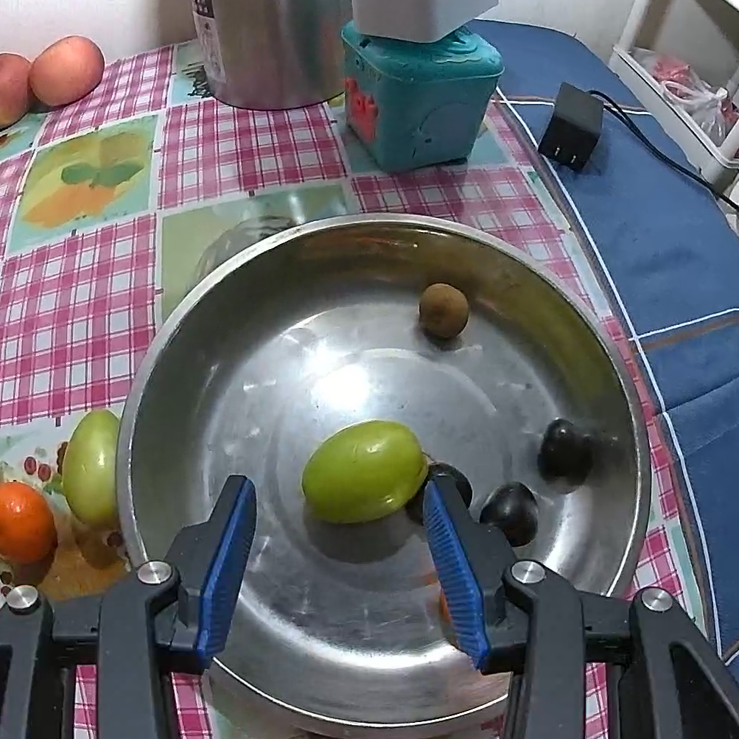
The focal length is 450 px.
Cutting away the image from the bottom up, is the brown longan at (443, 309) gone before the green fruit at (364, 471)?
=> no
If the photo were rotated 90 degrees clockwise, which would be further right: the green fruit at (364, 471) or the brown longan at (443, 309)?
=> the brown longan
